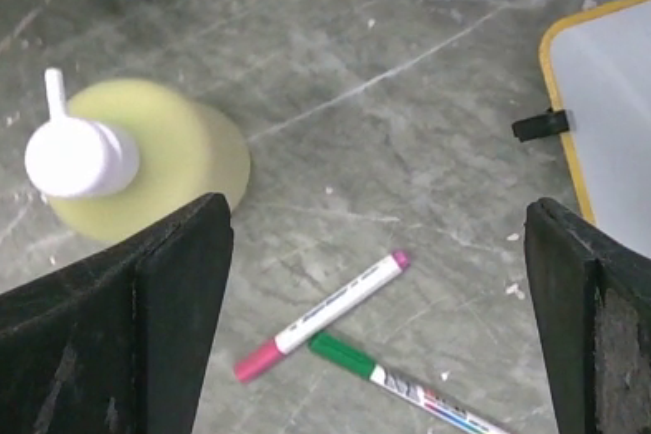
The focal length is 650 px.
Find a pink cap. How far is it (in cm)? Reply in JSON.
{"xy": [267, 353], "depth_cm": 38.5}
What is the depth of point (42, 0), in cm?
40.4
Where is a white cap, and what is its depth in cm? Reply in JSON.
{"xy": [77, 158], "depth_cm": 23.5}
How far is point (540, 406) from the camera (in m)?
0.400
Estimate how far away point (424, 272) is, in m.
0.403
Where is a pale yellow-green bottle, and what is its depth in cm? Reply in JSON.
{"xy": [123, 154], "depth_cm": 25.2}
